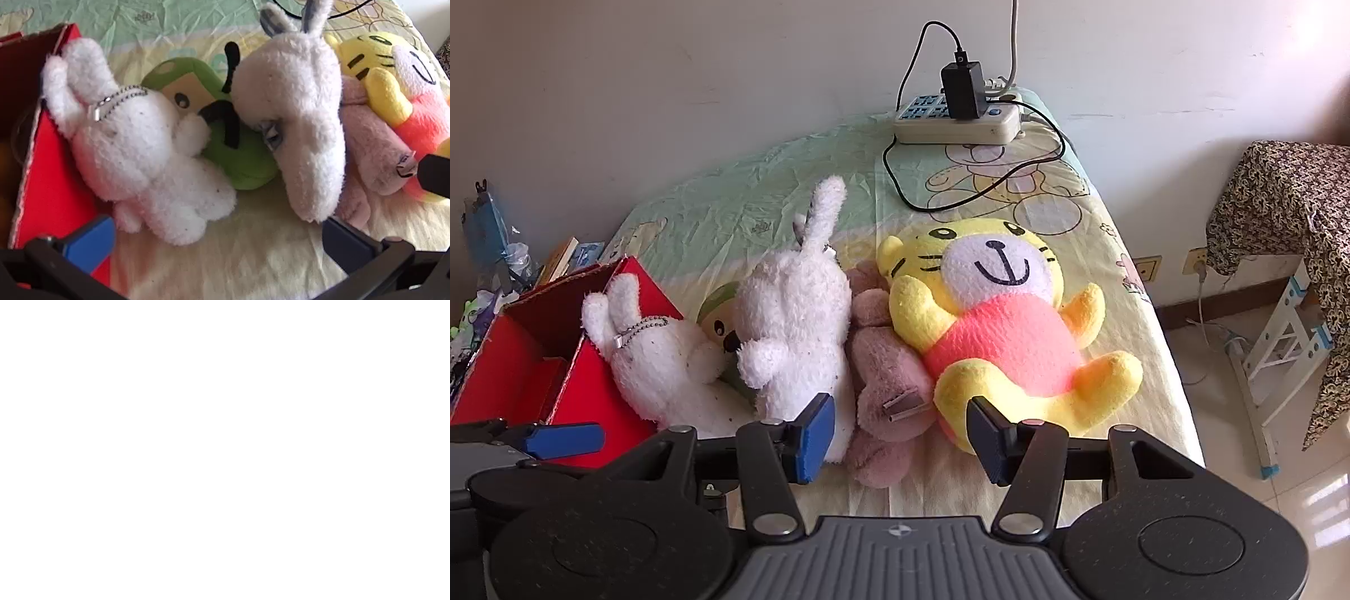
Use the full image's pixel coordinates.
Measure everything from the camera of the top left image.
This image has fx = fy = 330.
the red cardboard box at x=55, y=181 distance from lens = 17 cm.
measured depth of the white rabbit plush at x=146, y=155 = 19 cm.
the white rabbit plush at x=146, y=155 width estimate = 8 cm.
